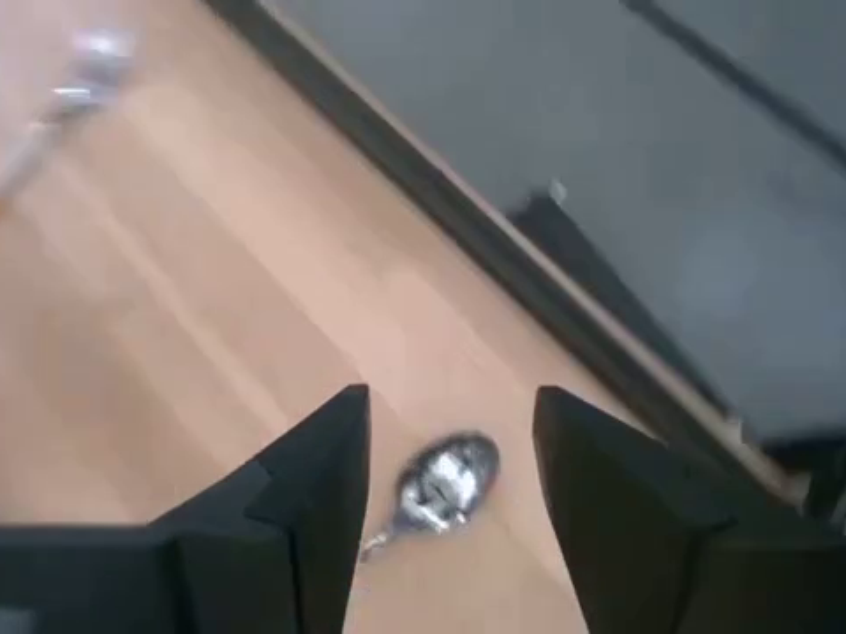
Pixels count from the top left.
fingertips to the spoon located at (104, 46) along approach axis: 35.2 cm
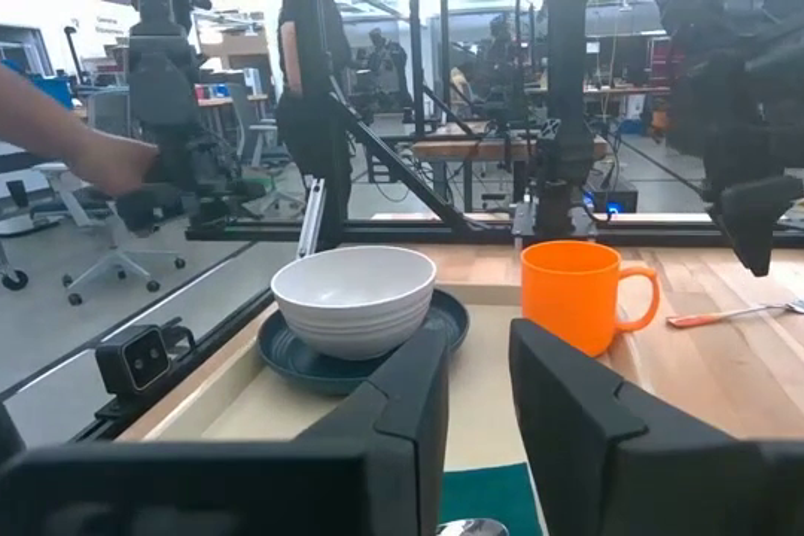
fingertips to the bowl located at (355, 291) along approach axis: 36.7 cm
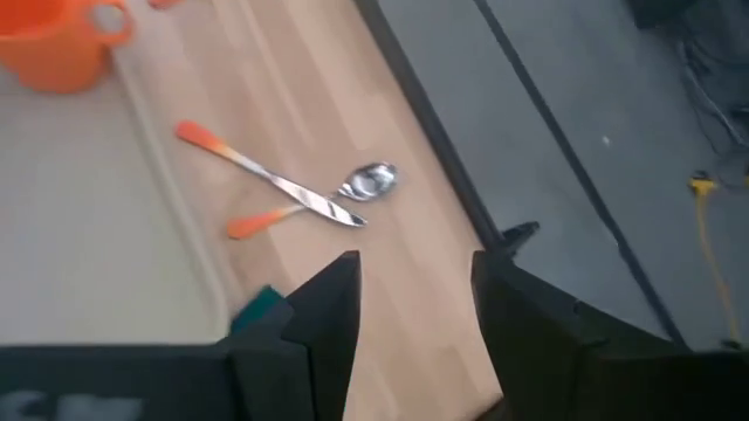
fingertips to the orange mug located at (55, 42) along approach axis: 25.3 cm
